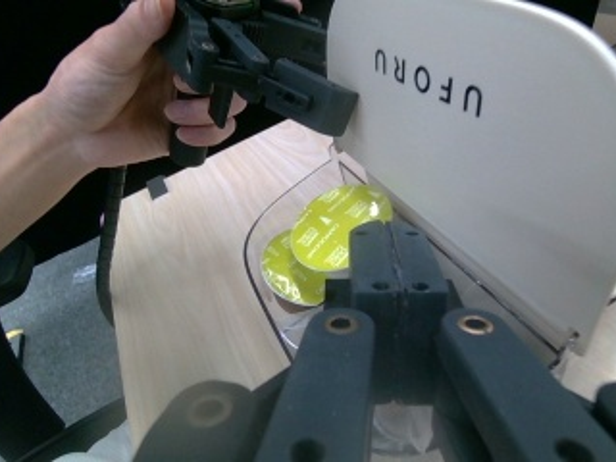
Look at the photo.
- I need to know: is the yellow-green coffee pods seen at (335,235) nearer the camera than point (603,185) is?
= no
- Tell me: the white lid seen at (507,153) or point (557,420), which is nearer the camera?
= point (557,420)
- What's the straight distance from the white lid seen at (507,153) over to point (426,299), in centimeters? Just the number.
= 6.2
- In terms of distance to the camera, which is greater: point (489,101) or point (93,39)?
= point (93,39)
